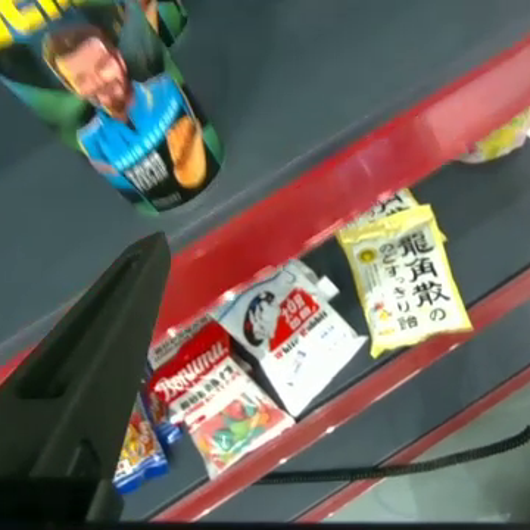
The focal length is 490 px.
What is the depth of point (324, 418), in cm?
62.9
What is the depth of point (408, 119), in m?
0.269
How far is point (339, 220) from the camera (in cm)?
28.8
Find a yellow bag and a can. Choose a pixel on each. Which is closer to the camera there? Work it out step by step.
Yellow bag: pixel (407, 287), depth: about 63.6 cm
Can: pixel (77, 53), depth: about 18.8 cm
Depths: 18.8 < 63.6
Closer: can
